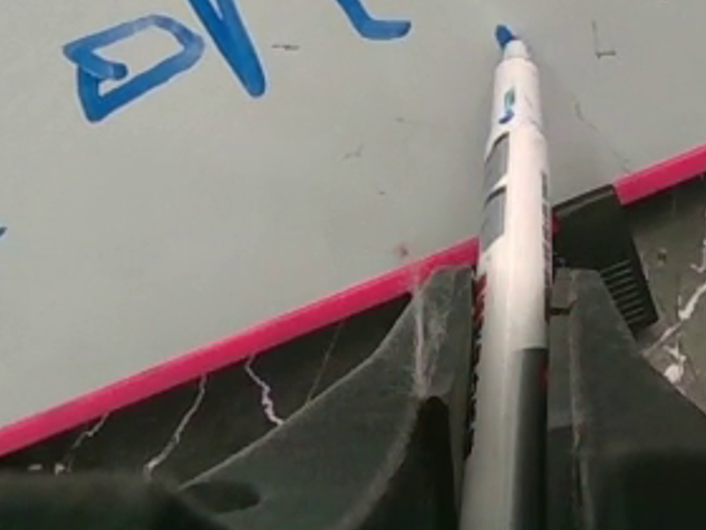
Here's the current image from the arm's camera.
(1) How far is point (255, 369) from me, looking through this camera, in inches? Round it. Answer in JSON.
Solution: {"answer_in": 10}
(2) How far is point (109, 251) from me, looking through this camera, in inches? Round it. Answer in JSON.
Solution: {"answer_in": 8}
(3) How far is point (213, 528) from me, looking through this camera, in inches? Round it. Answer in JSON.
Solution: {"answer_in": 2}
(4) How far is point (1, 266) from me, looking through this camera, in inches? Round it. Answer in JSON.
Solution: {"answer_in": 8}
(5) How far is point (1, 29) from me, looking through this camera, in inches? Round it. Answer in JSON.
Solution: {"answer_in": 7}
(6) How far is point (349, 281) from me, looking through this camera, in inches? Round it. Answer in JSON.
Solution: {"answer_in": 9}
